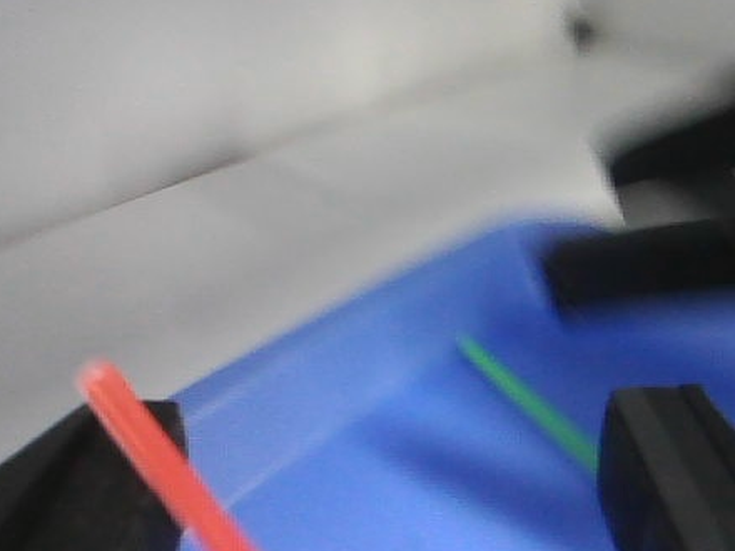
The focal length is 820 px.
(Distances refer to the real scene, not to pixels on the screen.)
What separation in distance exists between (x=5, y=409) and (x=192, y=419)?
93 mm

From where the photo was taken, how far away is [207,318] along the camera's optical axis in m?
0.337

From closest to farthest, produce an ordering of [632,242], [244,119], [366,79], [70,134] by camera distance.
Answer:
1. [632,242]
2. [70,134]
3. [244,119]
4. [366,79]

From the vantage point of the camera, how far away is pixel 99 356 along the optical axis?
0.318m

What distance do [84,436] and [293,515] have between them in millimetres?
152

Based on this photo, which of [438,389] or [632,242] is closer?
[632,242]

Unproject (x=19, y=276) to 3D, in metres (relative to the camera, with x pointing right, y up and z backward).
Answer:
(-0.154, 0.000, -0.373)

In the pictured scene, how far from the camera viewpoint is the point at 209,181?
452 mm

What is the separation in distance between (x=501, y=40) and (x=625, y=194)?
0.389 metres

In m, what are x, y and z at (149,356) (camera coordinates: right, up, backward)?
(-0.082, -0.030, -0.317)

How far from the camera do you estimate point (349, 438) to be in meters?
0.267

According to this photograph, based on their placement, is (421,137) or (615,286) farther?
(421,137)

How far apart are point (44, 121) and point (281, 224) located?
12.3cm

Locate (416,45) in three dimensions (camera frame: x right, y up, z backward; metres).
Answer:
(0.033, 0.153, -0.542)

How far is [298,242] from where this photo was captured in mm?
388

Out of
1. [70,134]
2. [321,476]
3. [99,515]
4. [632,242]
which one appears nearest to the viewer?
[99,515]

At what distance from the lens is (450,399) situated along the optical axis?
11.09 inches

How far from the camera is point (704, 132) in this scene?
0.211m

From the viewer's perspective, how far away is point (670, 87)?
566 mm

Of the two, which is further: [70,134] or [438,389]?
[70,134]

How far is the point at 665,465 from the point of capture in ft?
0.297

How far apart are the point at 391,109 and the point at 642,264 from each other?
387 millimetres

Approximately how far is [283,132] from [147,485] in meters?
0.415
